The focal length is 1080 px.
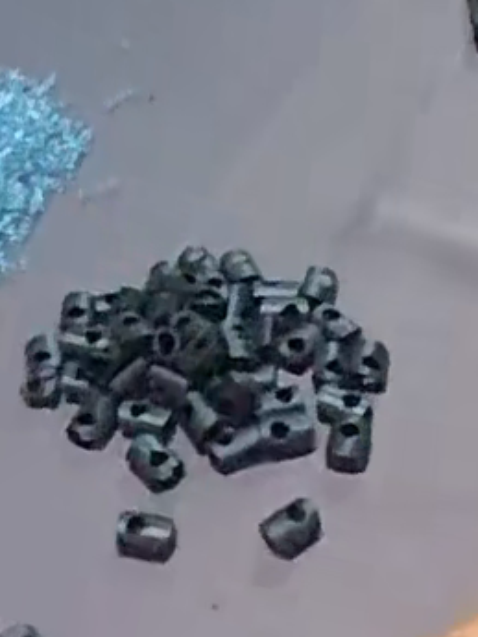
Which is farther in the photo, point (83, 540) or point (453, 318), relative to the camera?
point (83, 540)

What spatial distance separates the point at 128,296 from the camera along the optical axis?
44.6cm

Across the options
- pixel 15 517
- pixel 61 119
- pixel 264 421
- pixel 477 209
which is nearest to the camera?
pixel 264 421

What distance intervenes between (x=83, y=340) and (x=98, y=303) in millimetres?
20

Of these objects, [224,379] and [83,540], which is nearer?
[224,379]

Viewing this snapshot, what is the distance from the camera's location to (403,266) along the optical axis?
17.72 inches

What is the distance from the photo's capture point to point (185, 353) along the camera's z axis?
1.355 ft

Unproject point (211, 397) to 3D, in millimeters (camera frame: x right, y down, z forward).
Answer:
(-11, 30, 409)

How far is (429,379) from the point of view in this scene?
0.422 meters

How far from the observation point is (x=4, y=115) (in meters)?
0.527

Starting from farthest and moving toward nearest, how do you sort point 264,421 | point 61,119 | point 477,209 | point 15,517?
1. point 15,517
2. point 61,119
3. point 477,209
4. point 264,421

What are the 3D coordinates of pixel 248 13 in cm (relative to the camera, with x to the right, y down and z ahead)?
(1.1, -36.9, 131.9)

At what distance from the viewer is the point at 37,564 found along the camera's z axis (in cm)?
63.4

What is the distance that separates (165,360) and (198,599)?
254 millimetres

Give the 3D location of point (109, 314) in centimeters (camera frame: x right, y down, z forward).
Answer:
(-5.3, -0.1, 44.4)

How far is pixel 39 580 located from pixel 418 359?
0.313m

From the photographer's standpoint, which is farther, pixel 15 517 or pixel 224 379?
pixel 15 517

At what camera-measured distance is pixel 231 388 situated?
406 mm

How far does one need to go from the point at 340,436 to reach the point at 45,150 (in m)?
0.224

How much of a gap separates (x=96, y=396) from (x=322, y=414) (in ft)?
0.279

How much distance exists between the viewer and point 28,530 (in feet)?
2.070

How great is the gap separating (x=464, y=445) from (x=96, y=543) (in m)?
0.280

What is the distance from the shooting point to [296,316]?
44.0cm
